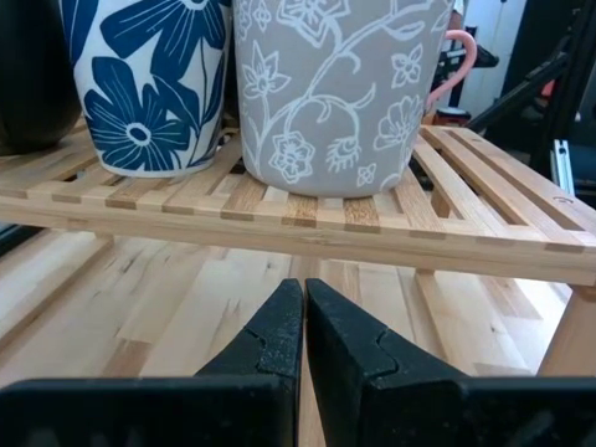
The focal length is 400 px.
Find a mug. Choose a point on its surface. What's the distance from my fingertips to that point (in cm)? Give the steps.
Where the fingertips would meet: pixel (302, 297), depth ≈ 11.0 cm
Mug: pixel (147, 44), depth ≈ 18.3 cm
Ahead = object depth − fingertip depth = 18.3 − 11.0 = 7.3 cm
Right of the fingertips ≈ -6.4 cm
Down from the fingertips ≈ -10.3 cm
Distance = √(ahead² + right² + down²) = √(7.3² + (-6.4)² + (-10.3)²) = 14.2 cm
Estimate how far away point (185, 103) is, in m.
0.205
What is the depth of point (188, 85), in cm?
20.0
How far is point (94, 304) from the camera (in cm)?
40.4
